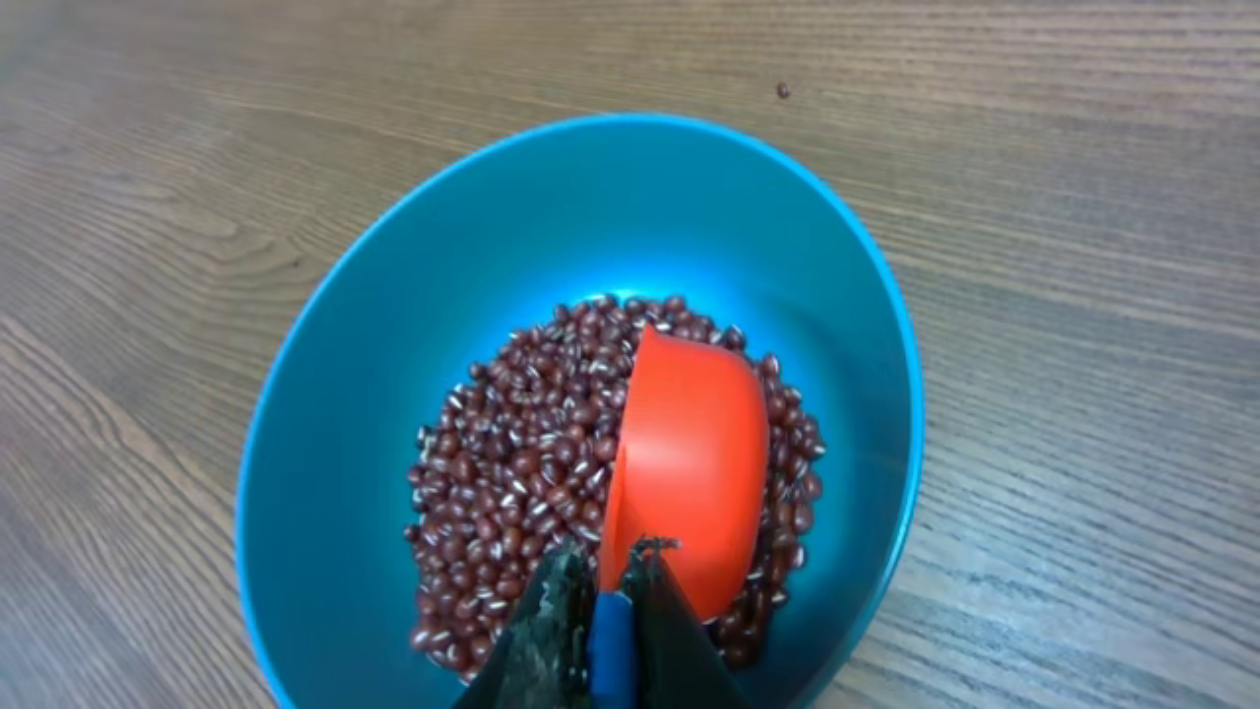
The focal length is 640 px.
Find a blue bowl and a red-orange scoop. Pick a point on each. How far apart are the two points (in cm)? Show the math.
Blue bowl: at (650, 205), depth ≈ 19.5 cm
Red-orange scoop: at (690, 473), depth ≈ 11.5 cm
Gap across the image ≈ 6.6 cm
Depth gap = 19.5 − 11.5 = 8.0 cm
Distance = √(gap across the image² + depth gap²) = √(6.6² + 8.0²) = 10.4 cm
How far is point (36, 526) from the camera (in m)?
0.33
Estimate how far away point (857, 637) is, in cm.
10.6
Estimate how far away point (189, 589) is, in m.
0.28
